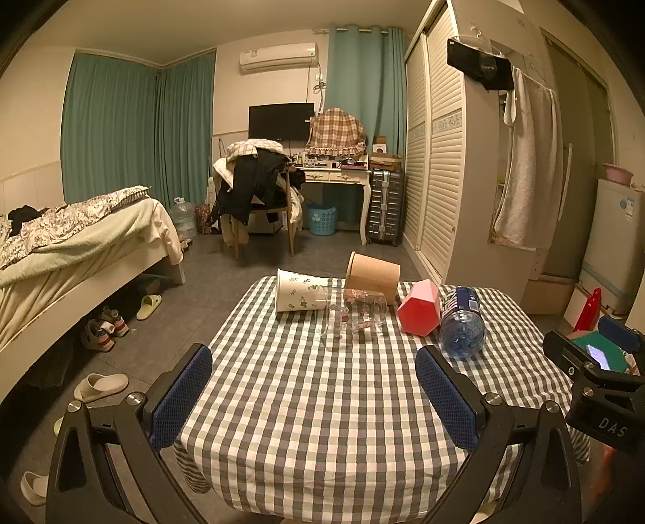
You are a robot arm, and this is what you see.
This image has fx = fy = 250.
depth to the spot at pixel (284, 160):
1526 millimeters.
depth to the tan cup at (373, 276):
390 millimeters.
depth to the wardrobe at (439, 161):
1372 millimeters.
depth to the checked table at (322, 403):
244 millimeters.
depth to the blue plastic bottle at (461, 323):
282 millimeters.
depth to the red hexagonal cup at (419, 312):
334 millimeters.
